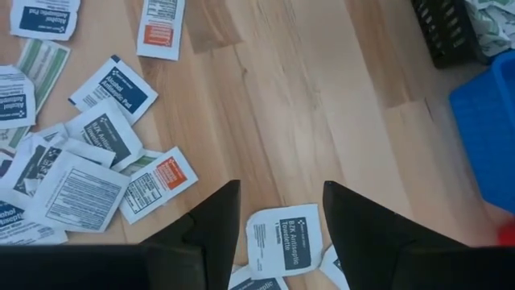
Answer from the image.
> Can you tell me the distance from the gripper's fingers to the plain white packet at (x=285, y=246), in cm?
approx 10.6 cm
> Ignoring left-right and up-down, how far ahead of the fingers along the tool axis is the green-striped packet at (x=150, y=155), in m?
Approx. 0.090 m.
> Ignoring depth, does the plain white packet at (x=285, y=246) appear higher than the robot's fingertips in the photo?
No.
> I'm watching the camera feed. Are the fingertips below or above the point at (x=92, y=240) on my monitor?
The fingertips appear above the point at (x=92, y=240) in the image.
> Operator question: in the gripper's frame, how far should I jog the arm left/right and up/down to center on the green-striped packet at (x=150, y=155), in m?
It's 0.094 m to the left and 0.022 m down in the gripper's frame.
